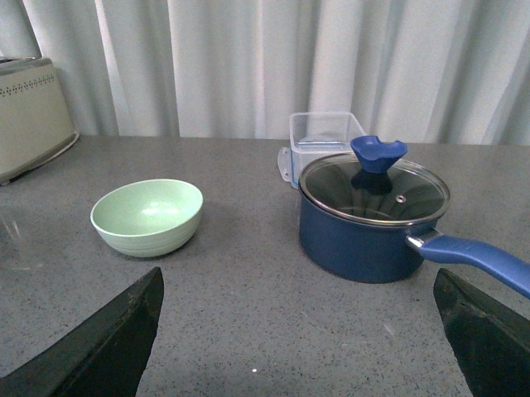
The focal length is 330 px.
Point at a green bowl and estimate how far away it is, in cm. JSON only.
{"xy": [146, 218], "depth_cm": 46.1}
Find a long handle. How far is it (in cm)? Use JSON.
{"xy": [436, 247], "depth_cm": 30.0}
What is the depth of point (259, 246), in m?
0.424
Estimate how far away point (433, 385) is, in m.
0.267
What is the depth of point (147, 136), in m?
0.786
